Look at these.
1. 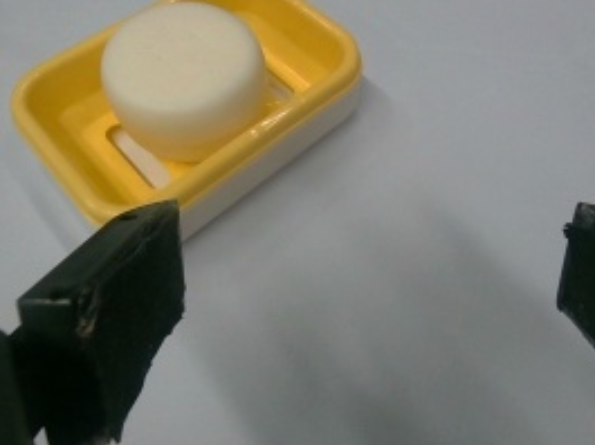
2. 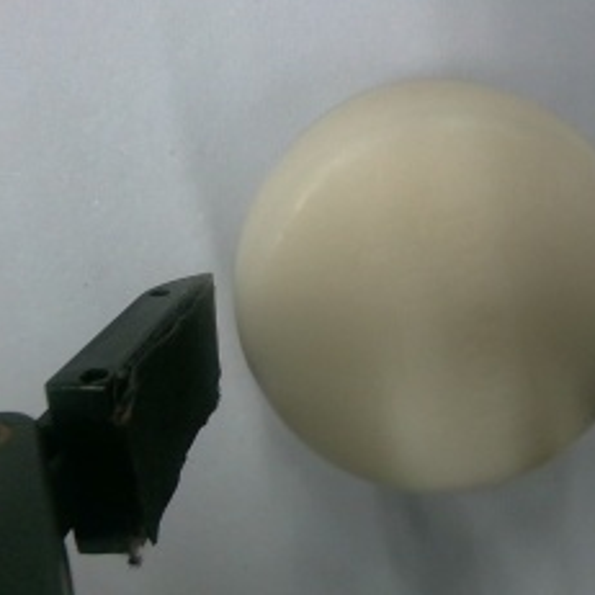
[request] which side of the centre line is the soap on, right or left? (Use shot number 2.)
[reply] right
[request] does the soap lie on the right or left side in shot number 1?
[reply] left
